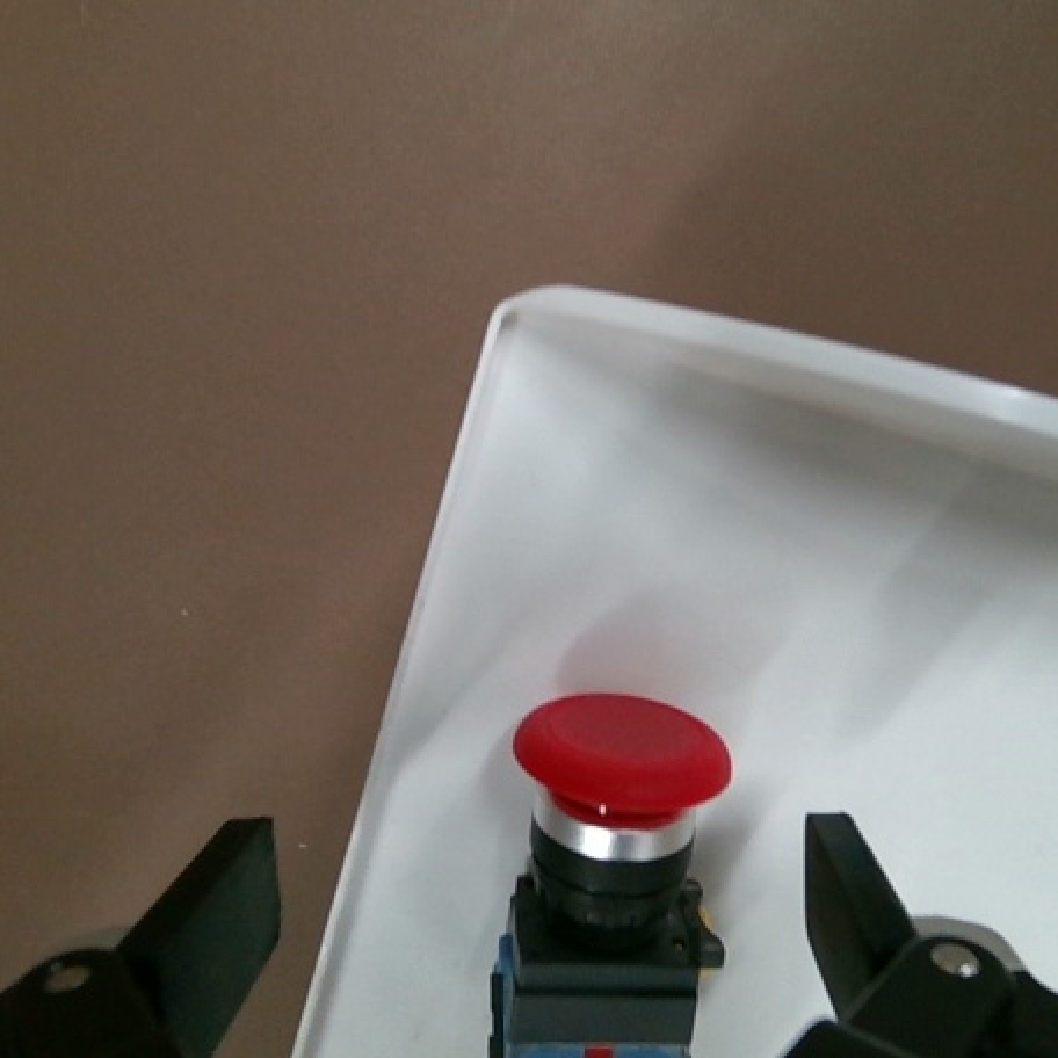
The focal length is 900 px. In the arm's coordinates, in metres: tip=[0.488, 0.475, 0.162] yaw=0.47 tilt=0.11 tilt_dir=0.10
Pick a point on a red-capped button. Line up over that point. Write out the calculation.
Red-capped button: at (622, 759)
Spot straight below the gripper: (540, 829)
Error right in the image ≈ 0.015 m
Error up in the image ≈ 0.014 m
Image right, in the arm's axes = (cos(yaw), sin(yaw)) = (cos(0.47), sin(0.47)) = (0.892, 0.453)
Image up, in the arm's axes = (-sin(yaw), cos(yaw)) = (-0.453, 0.892)
Move = error right × image right + error up × image up = 0.015 × (0.892, 0.453) + 0.014 × (-0.453, 0.892) = (0.007, 0.019) m
New position = tip + move = (0.488, 0.475) + (0.007, 0.019) = (0.495, 0.494) m
Length of the move = √(0.007² + 0.019²) = 0.02025 m
Lined up before moving (within 0.02 m)? 0.02025 ≥ 0.02, so no
